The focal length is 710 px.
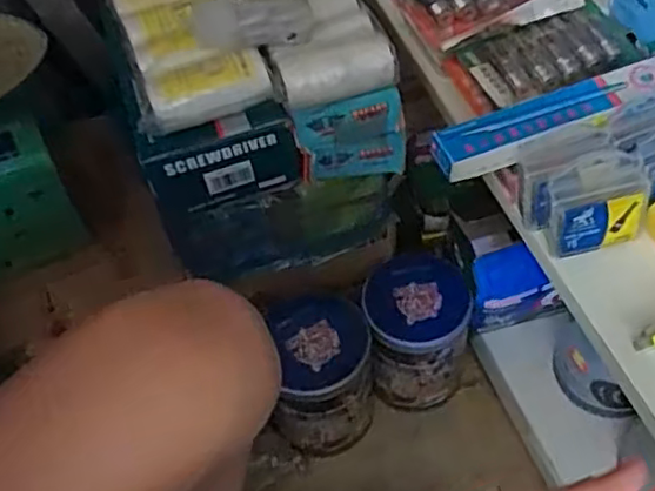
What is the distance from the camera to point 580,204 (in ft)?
1.56

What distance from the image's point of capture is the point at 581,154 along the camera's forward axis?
0.50 m

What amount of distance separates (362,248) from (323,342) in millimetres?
105

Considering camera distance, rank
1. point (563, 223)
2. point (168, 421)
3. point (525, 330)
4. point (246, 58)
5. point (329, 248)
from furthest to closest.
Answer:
point (525, 330)
point (329, 248)
point (246, 58)
point (563, 223)
point (168, 421)

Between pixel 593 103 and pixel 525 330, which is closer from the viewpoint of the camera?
pixel 593 103

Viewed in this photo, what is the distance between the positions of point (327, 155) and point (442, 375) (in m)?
0.29

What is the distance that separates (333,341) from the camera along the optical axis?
2.363 feet

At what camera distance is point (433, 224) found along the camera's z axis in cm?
82.7

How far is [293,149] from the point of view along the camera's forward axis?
60.2 centimetres

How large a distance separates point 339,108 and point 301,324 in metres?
0.25

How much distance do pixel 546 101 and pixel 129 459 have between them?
15.05 inches

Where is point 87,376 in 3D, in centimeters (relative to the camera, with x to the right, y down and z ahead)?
(-10.5, 5.8, 34.3)

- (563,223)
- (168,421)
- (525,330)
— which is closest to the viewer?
(168,421)

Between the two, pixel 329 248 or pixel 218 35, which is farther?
pixel 329 248

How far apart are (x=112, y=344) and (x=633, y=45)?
1.611 feet

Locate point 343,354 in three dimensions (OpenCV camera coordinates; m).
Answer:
(0.020, 0.106, 0.714)

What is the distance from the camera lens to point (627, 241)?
0.51m

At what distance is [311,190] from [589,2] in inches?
12.04

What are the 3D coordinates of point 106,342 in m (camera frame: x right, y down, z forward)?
(-0.098, 0.043, 0.345)

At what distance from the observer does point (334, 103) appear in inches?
22.88

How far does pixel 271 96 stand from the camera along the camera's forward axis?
1.866 ft

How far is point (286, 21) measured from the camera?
0.57 m
